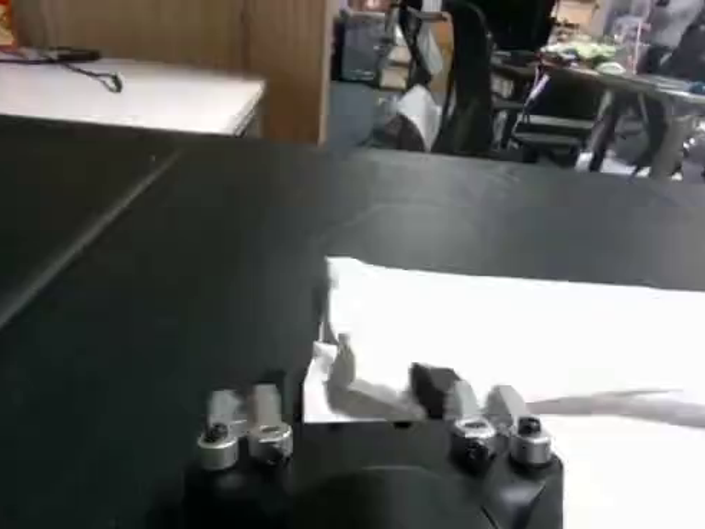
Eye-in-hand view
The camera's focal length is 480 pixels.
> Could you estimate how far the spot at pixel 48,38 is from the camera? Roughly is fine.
About 1.21 metres.
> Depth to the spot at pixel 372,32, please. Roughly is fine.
About 5.90 metres.
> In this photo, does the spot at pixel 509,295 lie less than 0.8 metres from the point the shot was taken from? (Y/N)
Y.
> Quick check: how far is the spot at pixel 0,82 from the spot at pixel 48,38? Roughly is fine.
About 0.58 metres.
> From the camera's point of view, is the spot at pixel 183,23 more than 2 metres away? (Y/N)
N.
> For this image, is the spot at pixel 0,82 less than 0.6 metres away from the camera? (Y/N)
N.
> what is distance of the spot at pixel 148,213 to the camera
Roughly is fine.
About 0.38 metres.
